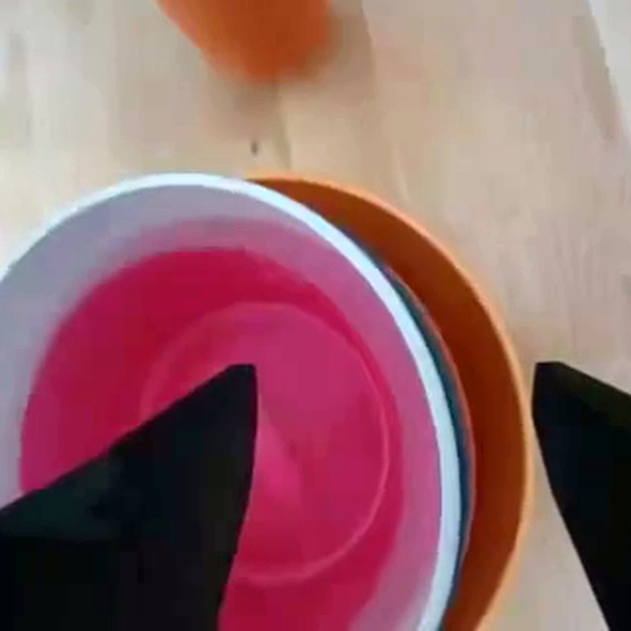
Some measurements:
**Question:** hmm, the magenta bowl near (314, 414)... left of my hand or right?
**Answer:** left

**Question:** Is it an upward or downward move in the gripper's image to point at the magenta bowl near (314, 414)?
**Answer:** down

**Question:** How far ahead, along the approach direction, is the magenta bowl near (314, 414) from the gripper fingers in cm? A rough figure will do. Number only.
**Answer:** 9

